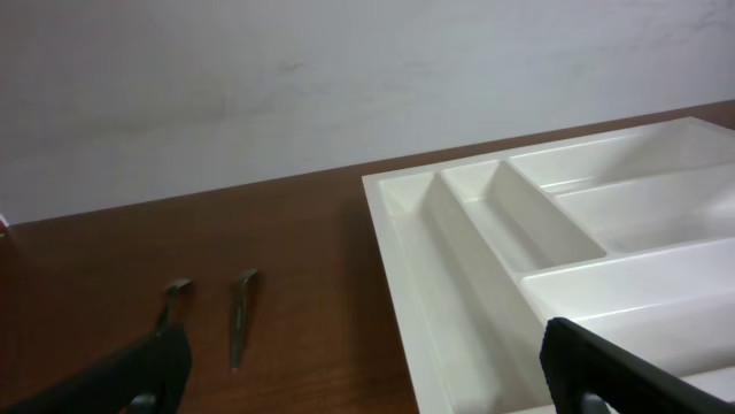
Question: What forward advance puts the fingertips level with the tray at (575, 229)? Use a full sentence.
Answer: Along the gripper's pointing direction, the tray at (575, 229) lies ahead of the fingertips by 0.207 m.

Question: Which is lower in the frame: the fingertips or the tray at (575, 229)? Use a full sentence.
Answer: The fingertips are lower in the frame.

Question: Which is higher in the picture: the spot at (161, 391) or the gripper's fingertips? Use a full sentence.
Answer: In the picture, the gripper's fingertips appear higher than the spot at (161, 391).

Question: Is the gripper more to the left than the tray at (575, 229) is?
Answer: yes

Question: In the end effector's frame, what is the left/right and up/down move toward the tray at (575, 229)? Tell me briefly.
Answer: It's 0.178 m to the right and 0.084 m down.

